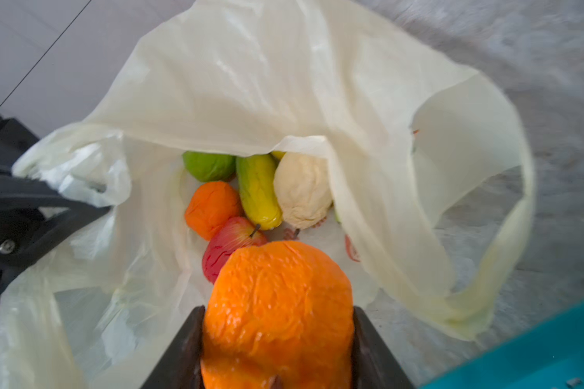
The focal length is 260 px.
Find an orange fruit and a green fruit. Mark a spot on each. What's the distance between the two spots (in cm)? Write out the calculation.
Orange fruit: at (277, 318), depth ≈ 7.3 cm
Green fruit: at (207, 166), depth ≈ 33.3 cm
Offset in the image plane ≈ 10.3 cm
Depth offset = 33.3 - 7.3 = 26.0 cm
Total distance = √(offset in the image plane² + depth offset²) = √(10.3² + 26.0²) = 28.0 cm
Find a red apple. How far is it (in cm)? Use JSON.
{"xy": [238, 234], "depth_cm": 27.1}
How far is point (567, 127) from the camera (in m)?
0.23
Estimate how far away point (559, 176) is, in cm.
21.9
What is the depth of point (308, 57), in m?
0.16
